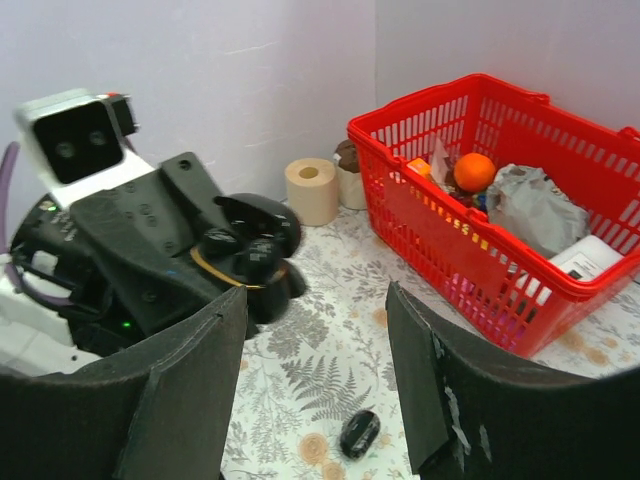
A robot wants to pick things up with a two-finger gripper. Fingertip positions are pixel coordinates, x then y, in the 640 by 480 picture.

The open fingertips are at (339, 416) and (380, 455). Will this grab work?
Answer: Yes

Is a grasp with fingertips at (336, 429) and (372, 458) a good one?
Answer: Yes

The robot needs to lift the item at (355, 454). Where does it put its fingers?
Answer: [[340, 422], [378, 450]]

